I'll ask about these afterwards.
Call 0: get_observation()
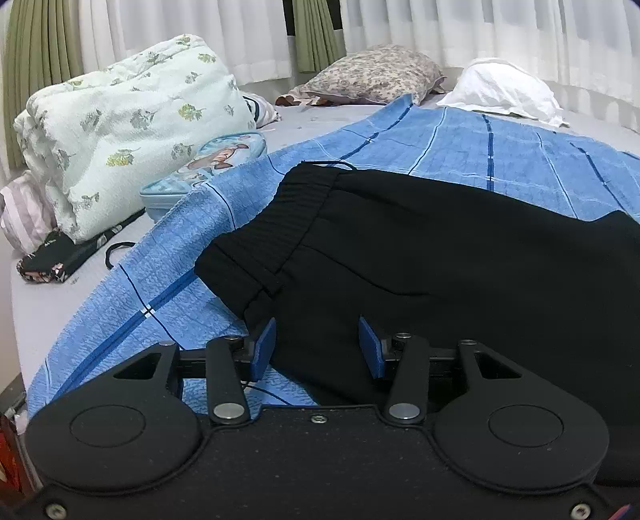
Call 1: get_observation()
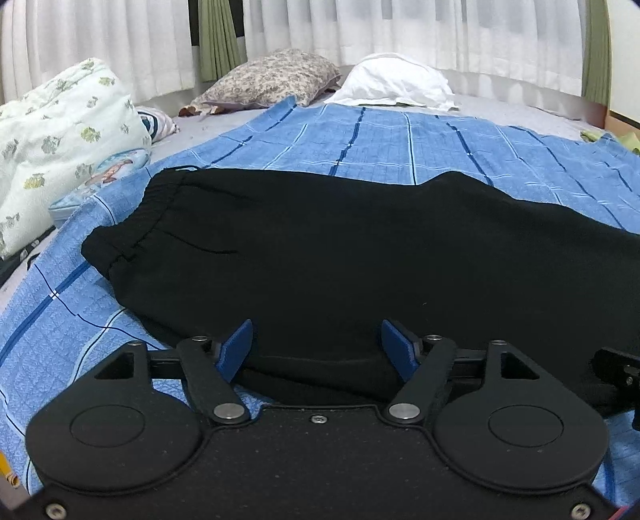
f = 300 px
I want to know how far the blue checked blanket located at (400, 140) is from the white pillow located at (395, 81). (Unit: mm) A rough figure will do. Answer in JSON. {"answer_mm": 576}
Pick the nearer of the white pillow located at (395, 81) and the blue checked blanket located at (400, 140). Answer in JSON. {"answer": "blue checked blanket"}
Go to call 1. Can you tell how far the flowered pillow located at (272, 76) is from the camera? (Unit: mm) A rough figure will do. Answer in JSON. {"answer_mm": 943}
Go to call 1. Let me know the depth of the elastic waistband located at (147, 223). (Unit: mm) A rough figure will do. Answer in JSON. {"answer_mm": 241}
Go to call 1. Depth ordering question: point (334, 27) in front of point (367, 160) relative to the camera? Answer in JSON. {"answer": false}
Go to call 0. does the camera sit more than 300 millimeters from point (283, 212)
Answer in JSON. {"answer": false}
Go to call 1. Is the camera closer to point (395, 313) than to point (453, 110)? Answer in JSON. {"answer": true}
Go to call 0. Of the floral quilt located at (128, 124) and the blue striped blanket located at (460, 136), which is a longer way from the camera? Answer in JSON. {"answer": "blue striped blanket"}
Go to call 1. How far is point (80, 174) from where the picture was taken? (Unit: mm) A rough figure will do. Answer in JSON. {"answer_mm": 383}
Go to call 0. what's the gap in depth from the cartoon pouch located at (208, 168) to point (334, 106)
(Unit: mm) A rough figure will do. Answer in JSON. {"answer_mm": 691}
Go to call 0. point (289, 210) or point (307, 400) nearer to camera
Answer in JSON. {"answer": "point (307, 400)"}
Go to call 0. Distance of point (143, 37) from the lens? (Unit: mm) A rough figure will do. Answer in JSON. {"answer_mm": 729}
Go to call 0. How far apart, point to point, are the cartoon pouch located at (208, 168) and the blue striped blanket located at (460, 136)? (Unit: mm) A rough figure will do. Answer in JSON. {"answer_mm": 414}
